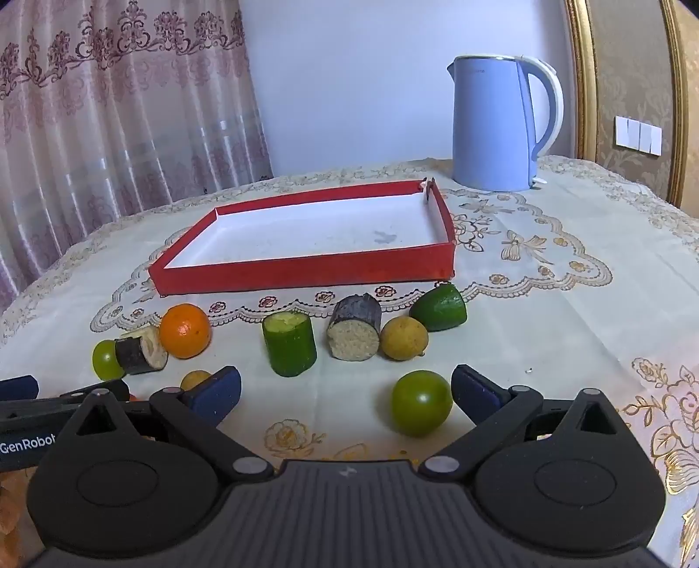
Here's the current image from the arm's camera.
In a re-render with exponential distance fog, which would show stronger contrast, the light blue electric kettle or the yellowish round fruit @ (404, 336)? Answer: The yellowish round fruit
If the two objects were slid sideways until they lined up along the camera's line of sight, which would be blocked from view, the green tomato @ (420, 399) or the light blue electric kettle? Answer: The light blue electric kettle
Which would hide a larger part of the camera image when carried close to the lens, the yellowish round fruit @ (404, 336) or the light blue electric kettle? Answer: The light blue electric kettle
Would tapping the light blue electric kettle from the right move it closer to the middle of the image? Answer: Yes
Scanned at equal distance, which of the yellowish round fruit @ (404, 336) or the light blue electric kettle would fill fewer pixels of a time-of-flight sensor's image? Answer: The yellowish round fruit
